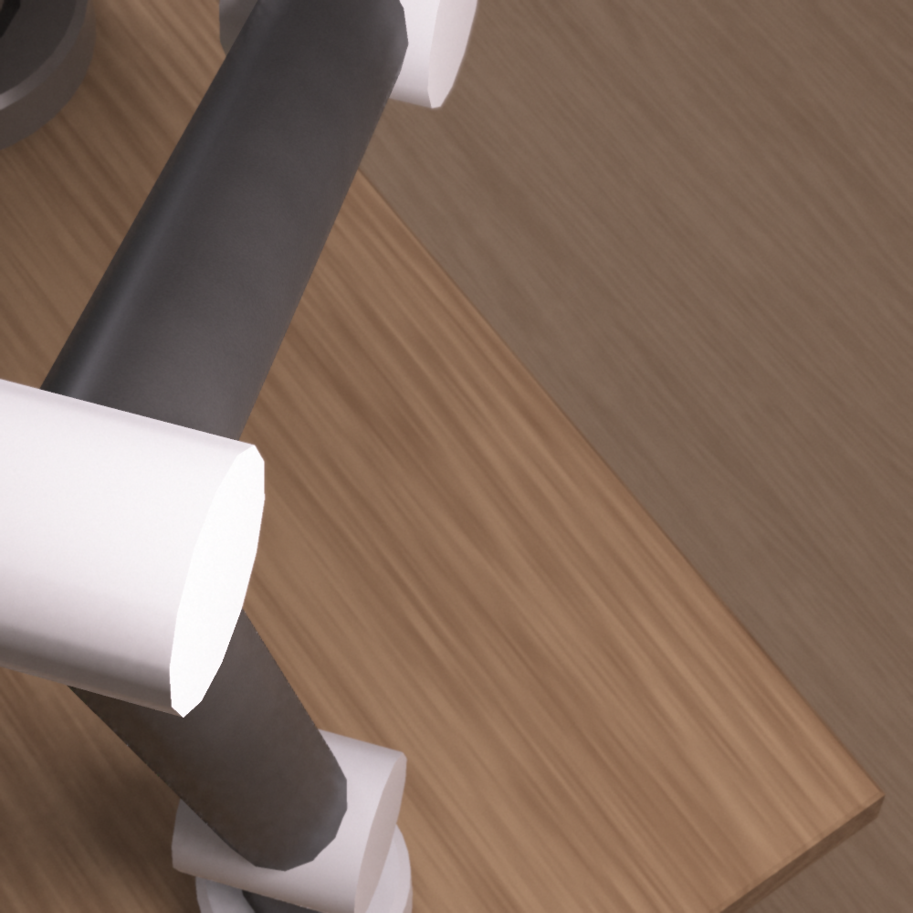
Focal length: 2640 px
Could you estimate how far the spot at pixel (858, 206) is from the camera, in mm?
1916 millimetres
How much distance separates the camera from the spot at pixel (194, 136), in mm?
683 millimetres
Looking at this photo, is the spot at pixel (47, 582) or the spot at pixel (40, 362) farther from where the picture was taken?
The spot at pixel (40, 362)
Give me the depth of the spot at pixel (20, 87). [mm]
1139 millimetres
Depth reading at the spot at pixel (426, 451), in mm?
1091 millimetres
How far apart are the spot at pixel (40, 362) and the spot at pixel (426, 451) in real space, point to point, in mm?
169 millimetres
